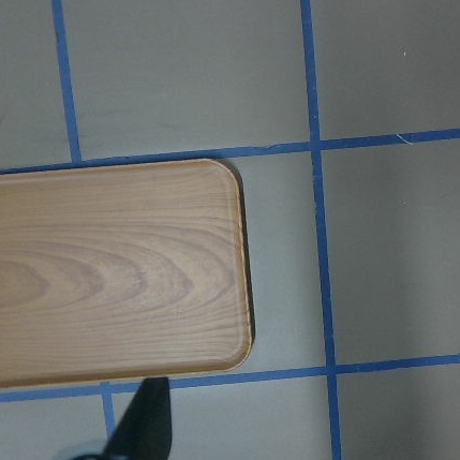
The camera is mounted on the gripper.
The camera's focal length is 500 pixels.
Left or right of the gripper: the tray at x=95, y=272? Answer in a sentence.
For alignment with the tray at x=95, y=272, the direction of travel is left.
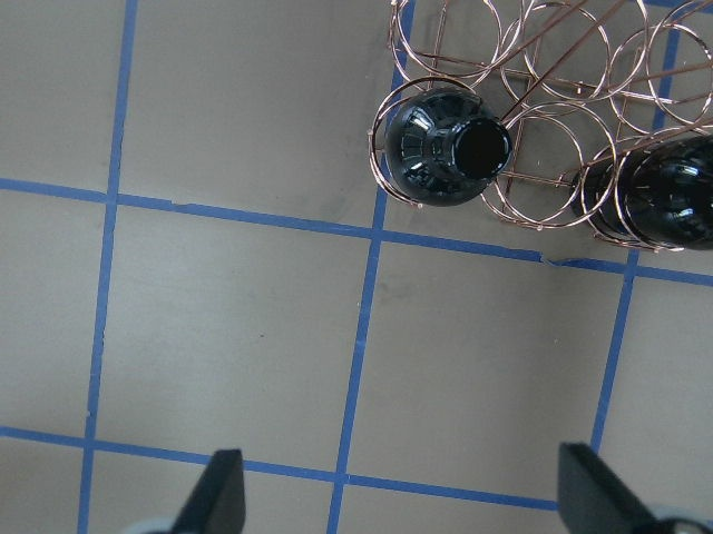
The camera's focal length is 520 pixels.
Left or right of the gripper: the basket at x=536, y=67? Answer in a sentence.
For alignment with the basket at x=536, y=67, the direction of travel is right.
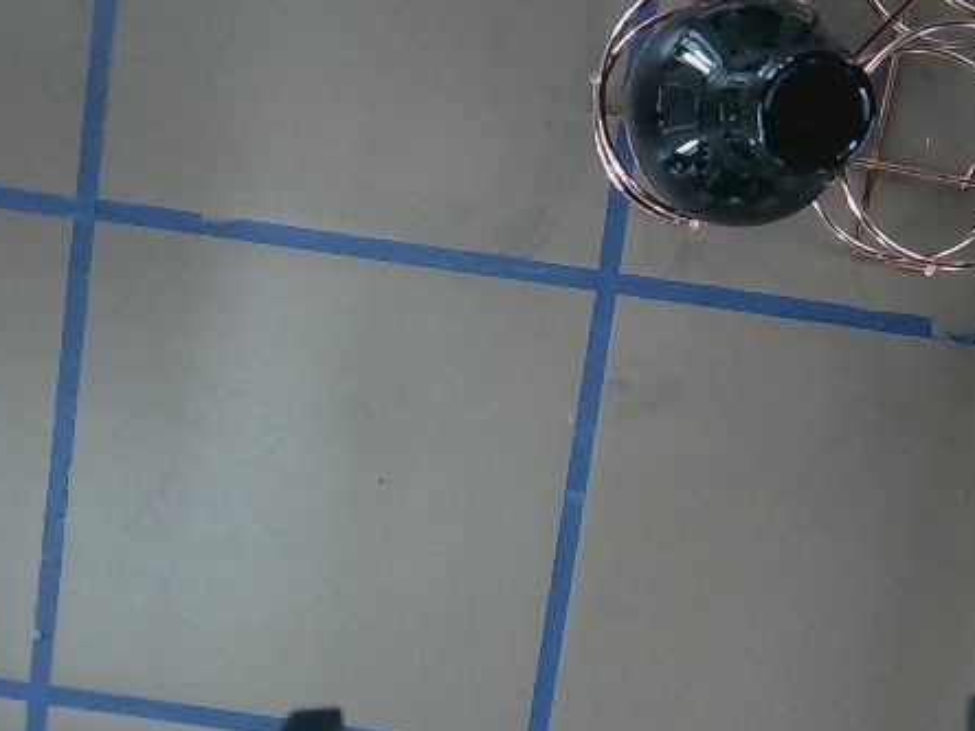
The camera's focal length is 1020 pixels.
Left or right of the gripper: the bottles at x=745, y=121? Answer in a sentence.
For alignment with the bottles at x=745, y=121, the direction of travel is right.
